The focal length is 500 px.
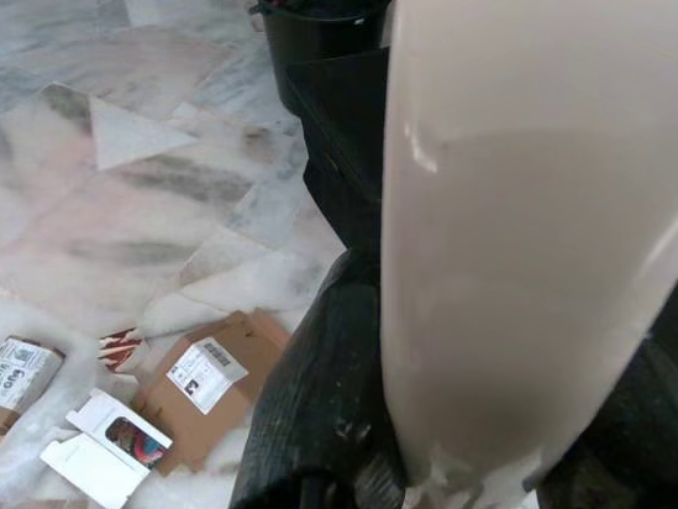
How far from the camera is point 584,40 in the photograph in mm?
56

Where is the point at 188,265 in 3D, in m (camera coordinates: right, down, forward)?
(-0.274, 0.019, 0.930)

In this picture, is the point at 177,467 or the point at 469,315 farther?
the point at 177,467

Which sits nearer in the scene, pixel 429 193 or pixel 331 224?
pixel 429 193

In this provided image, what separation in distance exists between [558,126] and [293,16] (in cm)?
96.1

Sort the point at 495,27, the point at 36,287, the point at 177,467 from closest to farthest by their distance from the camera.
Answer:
the point at 495,27, the point at 177,467, the point at 36,287

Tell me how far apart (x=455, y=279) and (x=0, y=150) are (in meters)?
1.281

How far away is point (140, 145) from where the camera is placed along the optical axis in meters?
1.107

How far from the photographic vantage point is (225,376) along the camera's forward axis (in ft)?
2.486

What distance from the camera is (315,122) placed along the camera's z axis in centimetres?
80.3

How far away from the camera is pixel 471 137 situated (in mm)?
65

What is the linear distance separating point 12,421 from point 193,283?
0.326m

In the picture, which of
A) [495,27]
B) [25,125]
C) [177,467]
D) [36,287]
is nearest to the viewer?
[495,27]

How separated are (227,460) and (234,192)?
1.698 feet

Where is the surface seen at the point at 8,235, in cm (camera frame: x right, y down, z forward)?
(-62.1, -3.6, 97.3)

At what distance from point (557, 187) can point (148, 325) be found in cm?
88.2

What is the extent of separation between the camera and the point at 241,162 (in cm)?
107.4

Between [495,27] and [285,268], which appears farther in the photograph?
[285,268]

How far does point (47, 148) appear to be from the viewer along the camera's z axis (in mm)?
1101

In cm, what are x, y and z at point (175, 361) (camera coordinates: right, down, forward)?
(-25.2, 16.5, 79.1)

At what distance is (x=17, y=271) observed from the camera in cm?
92.8

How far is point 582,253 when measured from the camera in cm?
6.6

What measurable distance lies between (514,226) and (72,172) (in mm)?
1159
